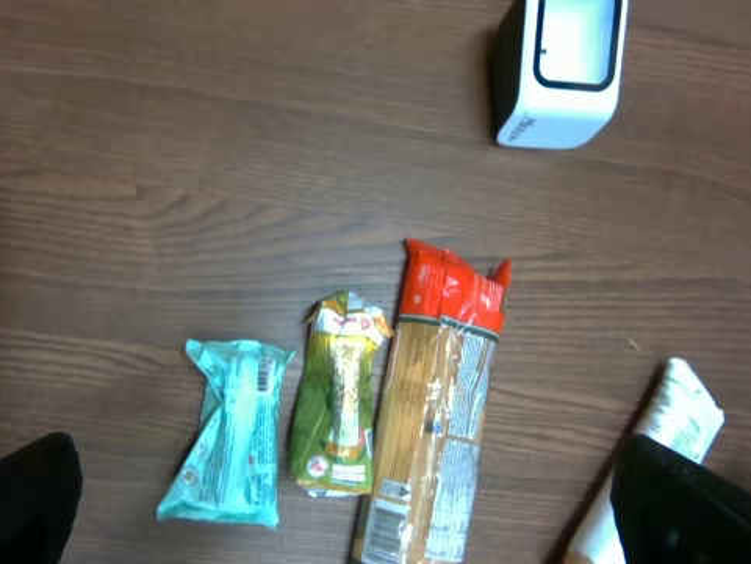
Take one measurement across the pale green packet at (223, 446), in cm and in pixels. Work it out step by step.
True size: about 12.0 cm
Edges: (217, 520), (233, 342)
Apparent size = sqrt((233 - 217)^2 + (520 - 342)^2) = 179 px
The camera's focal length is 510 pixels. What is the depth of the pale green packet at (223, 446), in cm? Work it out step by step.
Depth = focal length * true size / apparent size = 510 * 12.0 / 179 = 34.2 cm
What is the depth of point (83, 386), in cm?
36.8
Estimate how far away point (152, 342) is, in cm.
38.2
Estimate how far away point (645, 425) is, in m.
0.430
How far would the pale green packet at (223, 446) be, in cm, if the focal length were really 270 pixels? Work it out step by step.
Depth = focal length * true size / apparent size = 270 * 12.0 / 179 = 18.1 cm
